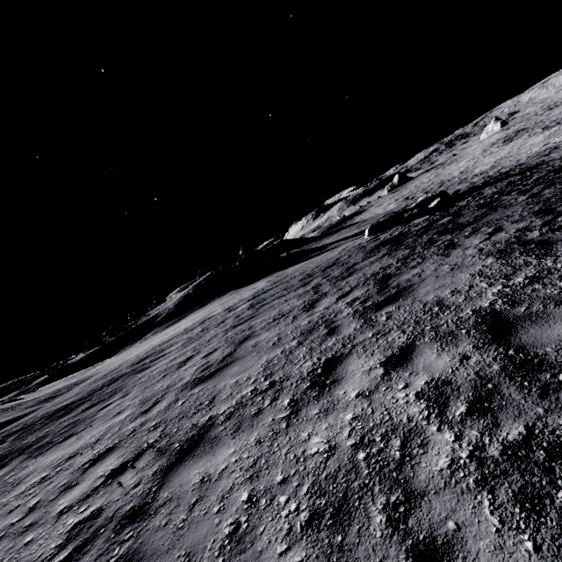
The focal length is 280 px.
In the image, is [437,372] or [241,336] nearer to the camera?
[437,372]

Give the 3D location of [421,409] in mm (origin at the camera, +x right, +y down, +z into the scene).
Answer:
(1303, 1196, 2613)

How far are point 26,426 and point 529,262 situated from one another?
14.0 meters

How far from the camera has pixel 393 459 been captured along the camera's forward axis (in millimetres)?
2244

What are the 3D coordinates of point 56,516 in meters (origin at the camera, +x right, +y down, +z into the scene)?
(-2.86, 3.00, 3.58)

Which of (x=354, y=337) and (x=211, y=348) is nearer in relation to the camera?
(x=354, y=337)

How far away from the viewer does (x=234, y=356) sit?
6809 mm

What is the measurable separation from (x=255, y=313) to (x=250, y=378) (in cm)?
579

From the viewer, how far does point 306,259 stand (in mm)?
23531

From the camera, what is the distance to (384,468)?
86.9 inches

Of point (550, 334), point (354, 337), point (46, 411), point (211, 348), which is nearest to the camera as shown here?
point (550, 334)

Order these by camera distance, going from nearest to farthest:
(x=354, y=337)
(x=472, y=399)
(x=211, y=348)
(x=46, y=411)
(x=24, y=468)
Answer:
1. (x=472, y=399)
2. (x=354, y=337)
3. (x=24, y=468)
4. (x=211, y=348)
5. (x=46, y=411)

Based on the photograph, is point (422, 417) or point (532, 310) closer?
point (422, 417)

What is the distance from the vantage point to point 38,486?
4723 millimetres

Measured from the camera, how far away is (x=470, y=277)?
199 inches

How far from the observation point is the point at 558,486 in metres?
1.62

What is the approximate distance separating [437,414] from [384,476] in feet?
2.45

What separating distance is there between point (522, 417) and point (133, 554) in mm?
3430

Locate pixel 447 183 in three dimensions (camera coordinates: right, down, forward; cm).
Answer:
(2570, -1499, 4341)

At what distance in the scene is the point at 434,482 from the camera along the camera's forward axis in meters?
1.94

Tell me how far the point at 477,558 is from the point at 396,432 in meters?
1.02

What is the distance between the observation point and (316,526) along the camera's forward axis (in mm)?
2008

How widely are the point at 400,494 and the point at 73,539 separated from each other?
11.5ft
